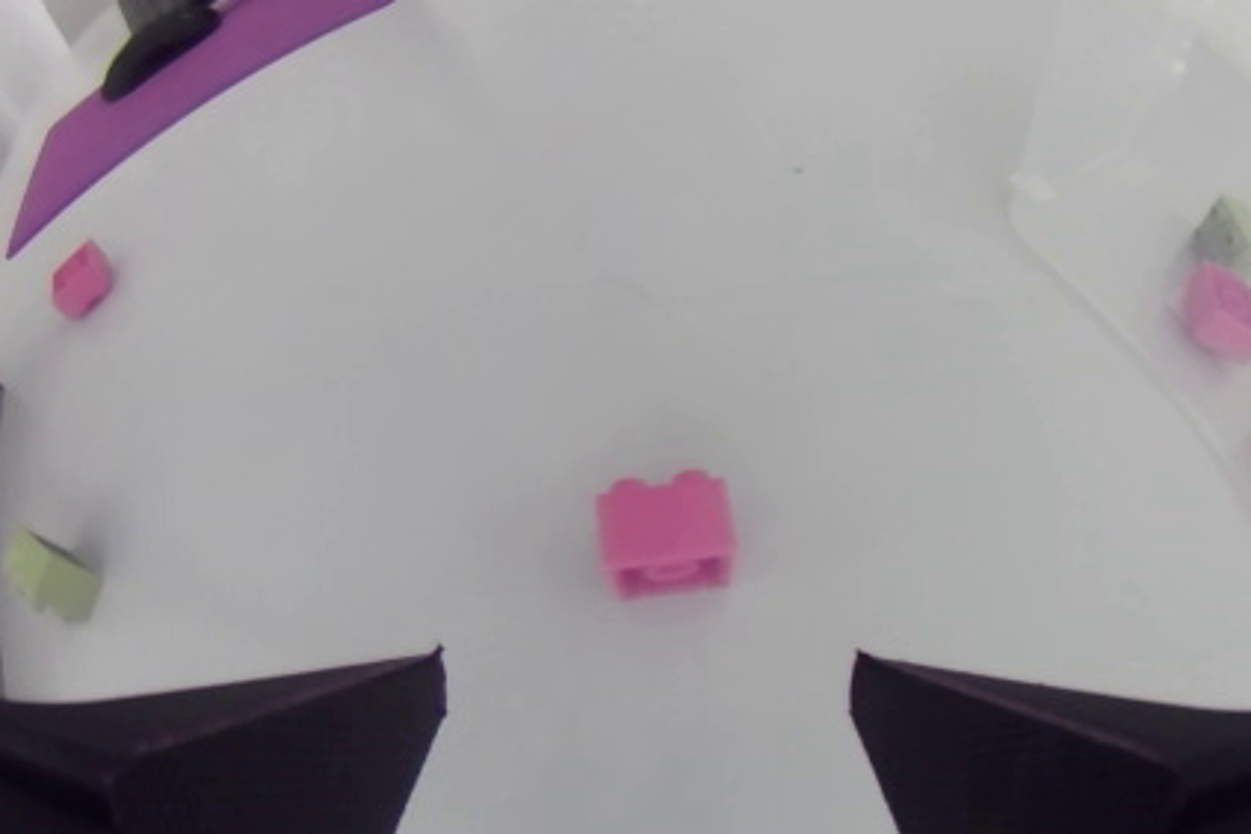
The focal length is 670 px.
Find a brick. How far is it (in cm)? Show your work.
Pixel: (666, 533)
Edge pixels: (598, 542), (730, 523)
Apparent size = √((730 − 598)² + (542 − 523)²) = 133 px
Real size ≈ 3.1 cm
Distance from the camera = focal length × real size ÷ apparent size = 670 × 3.1 ÷ 133 = 15.6 cm
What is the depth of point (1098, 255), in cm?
22.6
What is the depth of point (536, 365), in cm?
21.3
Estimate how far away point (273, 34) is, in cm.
34.7
